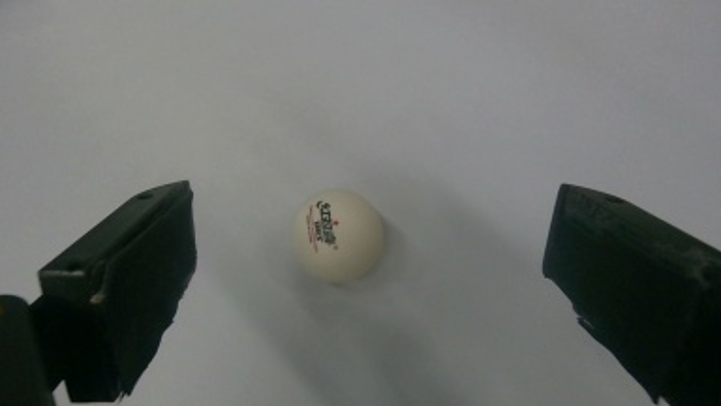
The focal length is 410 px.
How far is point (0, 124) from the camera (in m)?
0.237
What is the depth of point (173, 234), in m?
0.081
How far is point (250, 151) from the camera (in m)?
0.224
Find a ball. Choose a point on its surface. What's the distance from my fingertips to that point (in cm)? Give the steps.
Where the fingertips would meet: pixel (360, 203), depth: about 11.2 cm
Ball: pixel (338, 235), depth: about 16.0 cm
Forward = object depth - fingertip depth = 16.0 - 11.2 = 4.8 cm
Right of the fingertips: about -0.5 cm
Down from the fingertips: about 1.5 cm
Total distance = sqrt(forward^2 + right^2 + down^2) = sqrt(4.8^2 + (-0.5)^2 + 1.5^2) = 5.1 cm
